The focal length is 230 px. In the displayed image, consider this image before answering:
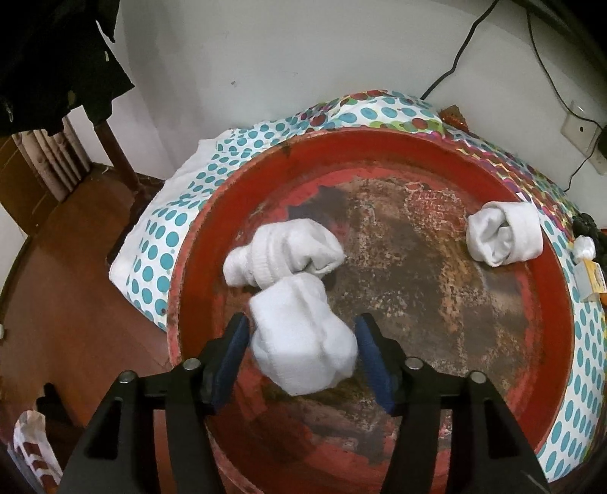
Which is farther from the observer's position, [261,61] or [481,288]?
[261,61]

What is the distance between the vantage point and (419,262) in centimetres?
16.7

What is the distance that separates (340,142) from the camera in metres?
0.208

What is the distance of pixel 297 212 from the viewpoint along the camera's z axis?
19.5 cm

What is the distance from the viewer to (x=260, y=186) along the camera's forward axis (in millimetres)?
189

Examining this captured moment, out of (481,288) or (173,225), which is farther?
(173,225)

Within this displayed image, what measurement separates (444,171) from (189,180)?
48.2cm

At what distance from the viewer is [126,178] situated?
68.6cm

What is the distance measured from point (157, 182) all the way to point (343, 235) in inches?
49.55

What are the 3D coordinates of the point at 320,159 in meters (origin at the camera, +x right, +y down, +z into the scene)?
(0.017, -0.096, 0.212)

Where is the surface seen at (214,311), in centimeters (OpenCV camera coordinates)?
(-6.0, 3.6, 14.7)

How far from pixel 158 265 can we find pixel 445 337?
367 millimetres

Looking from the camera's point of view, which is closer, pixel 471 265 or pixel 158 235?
pixel 471 265

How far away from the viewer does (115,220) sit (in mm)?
1048

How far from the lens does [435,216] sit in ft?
0.630

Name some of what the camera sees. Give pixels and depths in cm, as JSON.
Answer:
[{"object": "worn round red tray", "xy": [378, 152], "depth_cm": 22.0}]

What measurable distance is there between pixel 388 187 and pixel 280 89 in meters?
0.408

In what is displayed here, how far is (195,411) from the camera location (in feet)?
0.163
